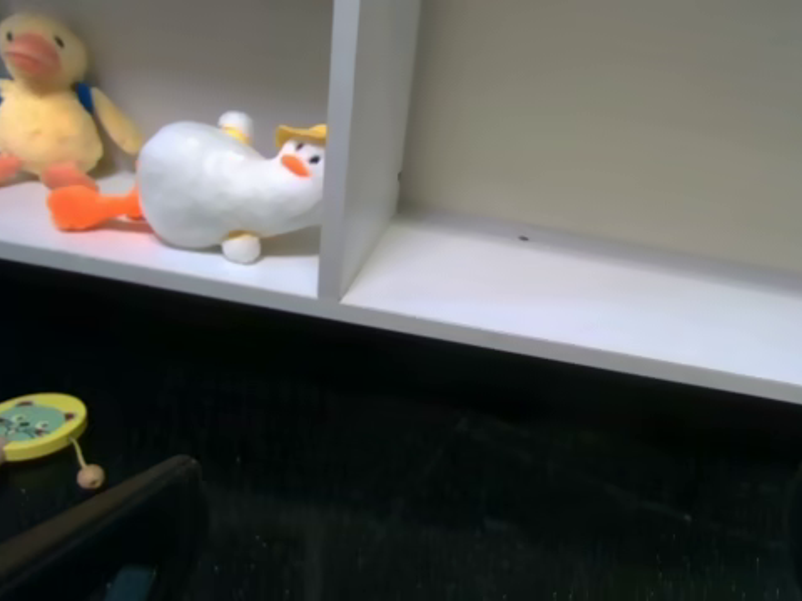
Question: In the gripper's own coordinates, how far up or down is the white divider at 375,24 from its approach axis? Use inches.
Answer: up: 2.7

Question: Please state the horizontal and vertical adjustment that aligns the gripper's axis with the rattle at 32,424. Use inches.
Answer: left: 9.3, then down: 4.8

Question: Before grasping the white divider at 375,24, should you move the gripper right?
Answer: no

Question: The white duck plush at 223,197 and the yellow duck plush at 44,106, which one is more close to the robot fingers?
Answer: white duck plush

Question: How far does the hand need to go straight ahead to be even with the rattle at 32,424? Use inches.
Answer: 5.9

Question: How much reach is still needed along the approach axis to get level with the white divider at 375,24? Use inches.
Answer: 9.5

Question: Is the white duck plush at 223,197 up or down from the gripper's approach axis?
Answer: down

